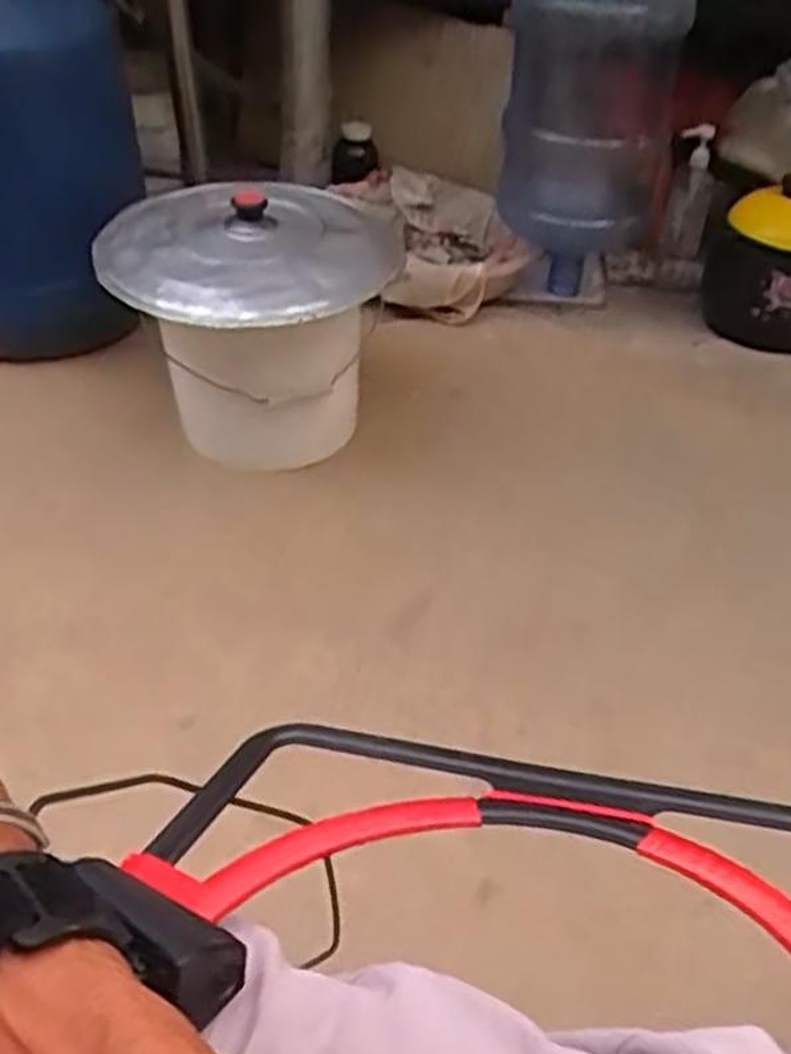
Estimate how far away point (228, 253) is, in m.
1.077
